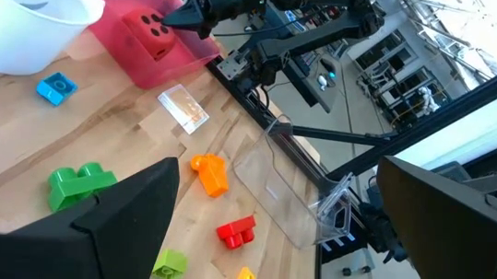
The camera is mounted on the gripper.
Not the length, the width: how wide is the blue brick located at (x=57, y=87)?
3.5 centimetres
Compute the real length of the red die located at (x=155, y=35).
8.8 centimetres
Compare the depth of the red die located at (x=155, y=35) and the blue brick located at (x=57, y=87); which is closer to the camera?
the blue brick
